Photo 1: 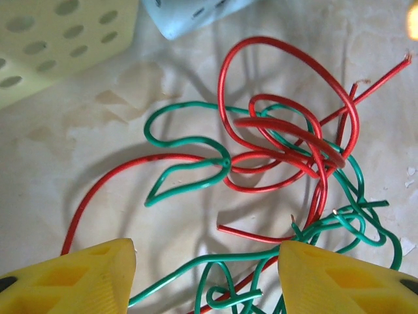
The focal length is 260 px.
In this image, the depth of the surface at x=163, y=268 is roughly 13.3 centimetres.
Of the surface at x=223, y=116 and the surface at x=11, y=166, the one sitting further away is the surface at x=223, y=116.
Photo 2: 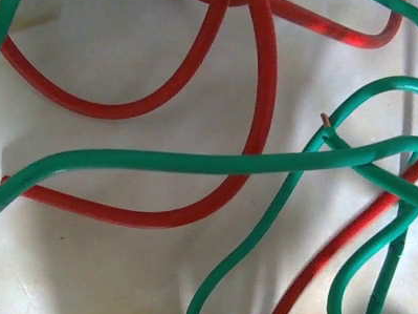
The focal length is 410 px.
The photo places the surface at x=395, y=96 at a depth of 11.7 centimetres.
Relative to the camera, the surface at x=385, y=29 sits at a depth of 11.7 centimetres.
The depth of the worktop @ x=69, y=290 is 8.8 centimetres.
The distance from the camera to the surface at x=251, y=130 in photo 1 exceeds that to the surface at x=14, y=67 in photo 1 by 6.5 centimetres.
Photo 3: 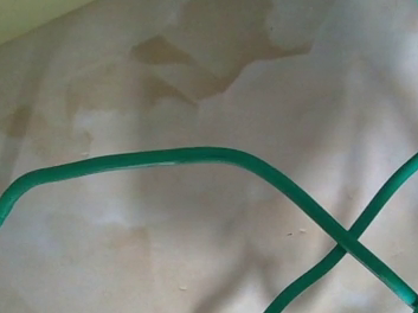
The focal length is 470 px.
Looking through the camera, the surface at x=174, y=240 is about 11.2 centimetres away.
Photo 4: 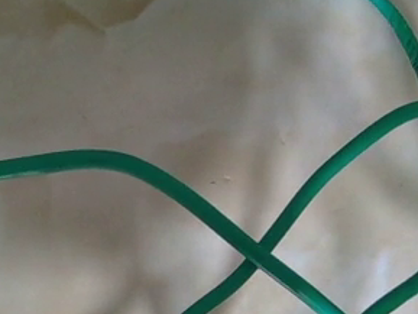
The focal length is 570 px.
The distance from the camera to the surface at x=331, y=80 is 14.0 centimetres.
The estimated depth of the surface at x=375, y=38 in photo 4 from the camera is 14.7 centimetres.
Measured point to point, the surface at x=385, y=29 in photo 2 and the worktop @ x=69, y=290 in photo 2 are 10.5 centimetres apart.
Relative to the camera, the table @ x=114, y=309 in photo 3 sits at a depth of 10.7 centimetres.
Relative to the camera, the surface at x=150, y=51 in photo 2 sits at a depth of 9.9 centimetres.
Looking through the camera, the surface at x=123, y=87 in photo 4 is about 12.3 centimetres away.
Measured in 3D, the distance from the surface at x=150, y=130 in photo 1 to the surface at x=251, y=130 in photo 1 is 6.1 centimetres.
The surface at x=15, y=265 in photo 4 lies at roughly 10.7 centimetres from the camera.
